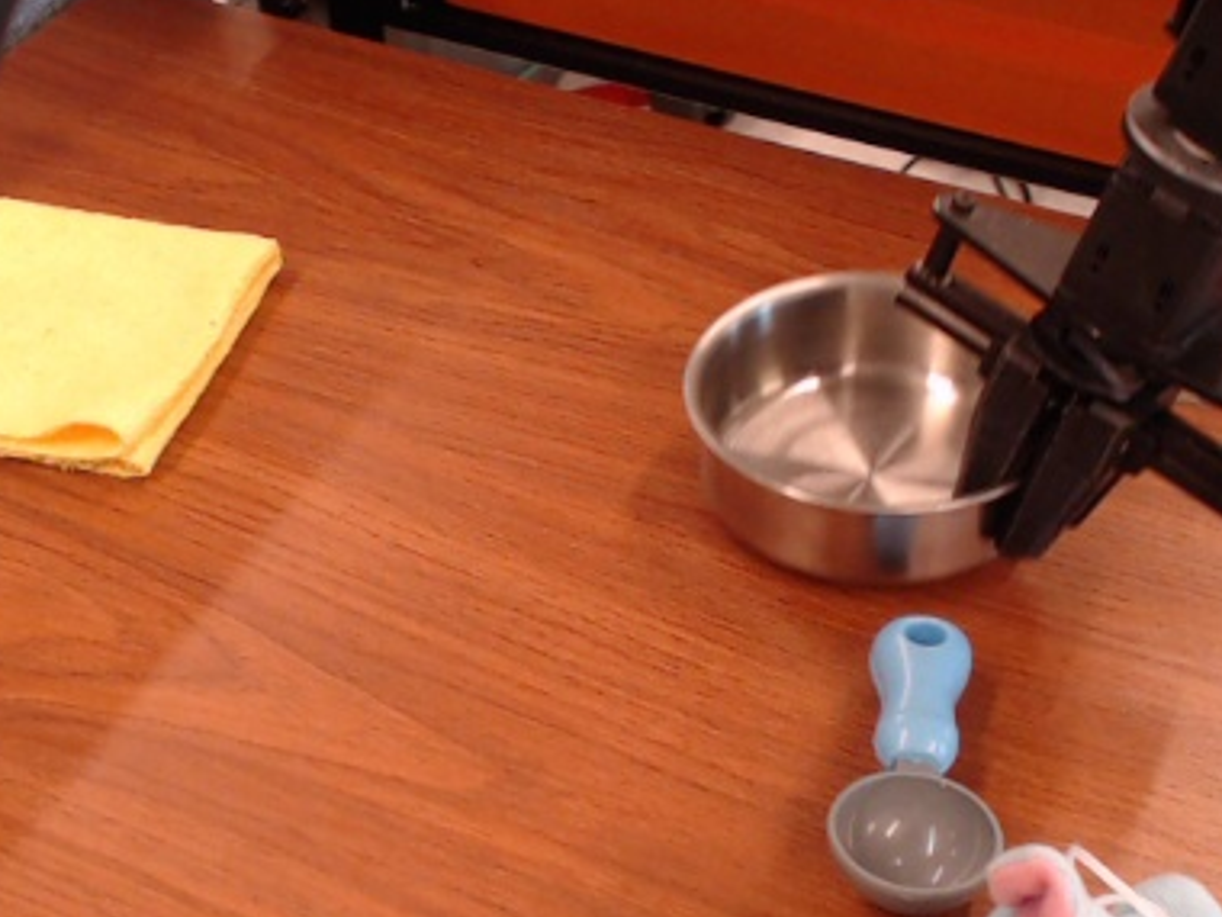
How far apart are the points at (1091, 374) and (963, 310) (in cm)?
3.4
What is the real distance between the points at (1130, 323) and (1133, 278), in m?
0.010
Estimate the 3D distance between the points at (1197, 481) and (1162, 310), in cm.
4.3
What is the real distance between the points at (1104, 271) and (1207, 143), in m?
0.037
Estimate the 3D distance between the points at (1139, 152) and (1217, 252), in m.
0.027
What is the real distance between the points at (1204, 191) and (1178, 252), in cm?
2.0
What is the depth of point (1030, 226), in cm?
45.1
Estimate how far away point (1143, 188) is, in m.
0.410
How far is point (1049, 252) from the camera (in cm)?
44.6
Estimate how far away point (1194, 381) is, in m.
0.425
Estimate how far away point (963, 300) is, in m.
0.459
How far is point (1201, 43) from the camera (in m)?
0.389
